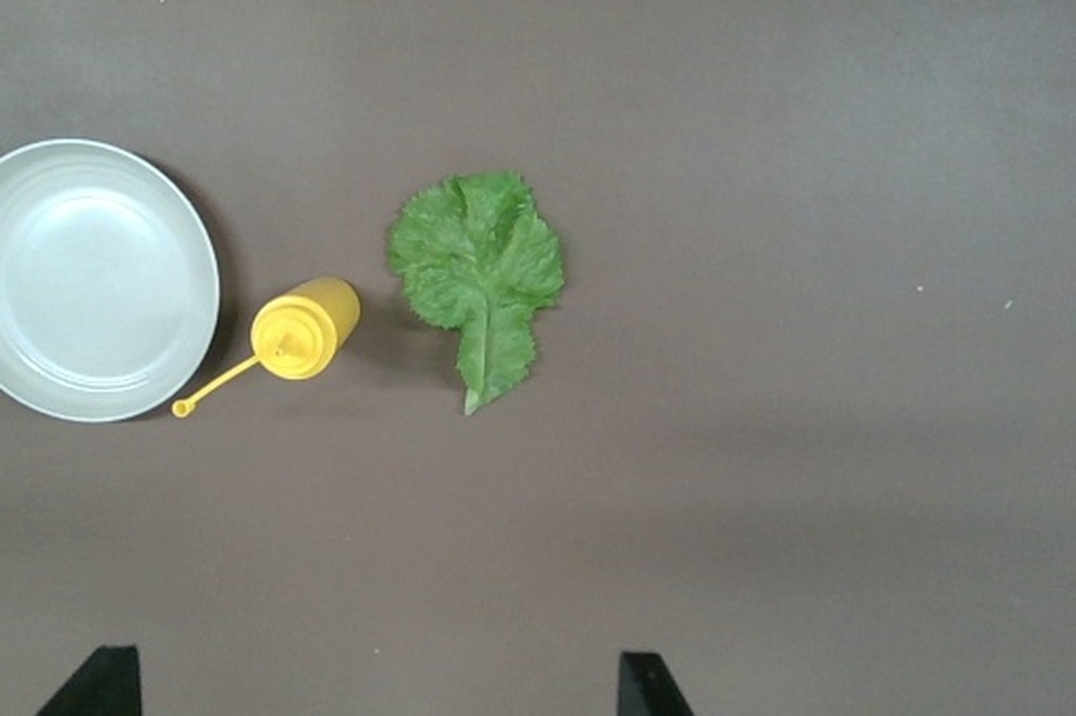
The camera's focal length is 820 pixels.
[request] Tap the yellow squeeze bottle at (297, 333) on its left side, camera view. Does the yellow squeeze bottle at (297, 333) end up closer or farther, relative to the lettuce leaf?
(a) farther
(b) closer
[reply] (b) closer
[request] If the robot finishes with the yellow squeeze bottle at (297, 333) and moves on to the lettuce leaf, is its sideways motion in the image to the right or left?
(a) left
(b) right
[reply] (b) right
